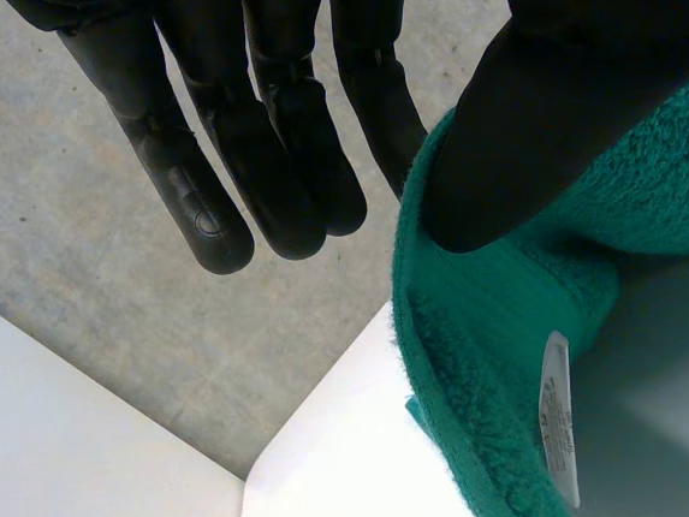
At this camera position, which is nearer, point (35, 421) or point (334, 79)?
point (35, 421)

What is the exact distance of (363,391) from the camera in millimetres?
556

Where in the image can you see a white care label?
(559, 415)

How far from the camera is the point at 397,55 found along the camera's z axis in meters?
0.68

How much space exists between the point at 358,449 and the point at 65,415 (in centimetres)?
36.1

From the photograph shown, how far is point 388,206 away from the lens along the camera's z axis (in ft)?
2.32

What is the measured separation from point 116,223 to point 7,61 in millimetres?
243

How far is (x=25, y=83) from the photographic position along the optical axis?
619 mm

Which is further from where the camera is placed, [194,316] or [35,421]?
[194,316]

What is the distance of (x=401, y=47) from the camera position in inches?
26.88

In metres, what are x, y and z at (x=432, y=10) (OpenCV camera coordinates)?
(0.127, -0.360, 0.683)

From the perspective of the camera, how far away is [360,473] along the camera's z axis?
43.2 cm

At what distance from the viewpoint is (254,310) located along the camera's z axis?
697 mm

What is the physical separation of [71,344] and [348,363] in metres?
0.39

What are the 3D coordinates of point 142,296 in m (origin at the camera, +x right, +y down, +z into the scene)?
(-0.288, 0.054, 0.672)

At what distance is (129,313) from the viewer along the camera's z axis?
67.3cm

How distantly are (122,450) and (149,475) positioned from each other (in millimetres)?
47
